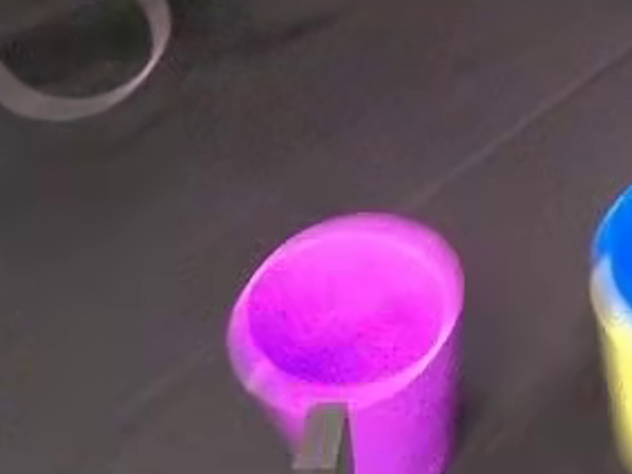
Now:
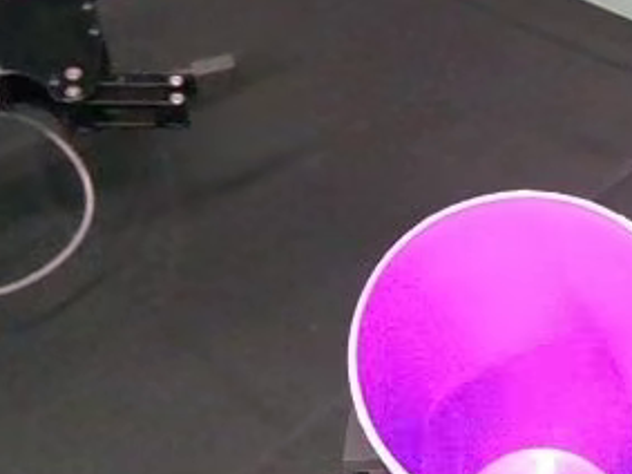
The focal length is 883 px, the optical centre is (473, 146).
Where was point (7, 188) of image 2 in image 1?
[68, 39]
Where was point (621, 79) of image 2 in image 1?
out of view
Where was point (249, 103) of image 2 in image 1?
out of view
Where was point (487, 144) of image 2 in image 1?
out of view
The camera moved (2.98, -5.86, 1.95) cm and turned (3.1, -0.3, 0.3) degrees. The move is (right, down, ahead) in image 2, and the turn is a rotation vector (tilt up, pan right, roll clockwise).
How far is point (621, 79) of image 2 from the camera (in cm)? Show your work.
In image 1: out of view, so can't triangulate
Estimated depth ~ 54.6 cm
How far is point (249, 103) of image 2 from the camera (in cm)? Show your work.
In image 1: out of view, so can't triangulate
Estimated depth ~ 55.3 cm
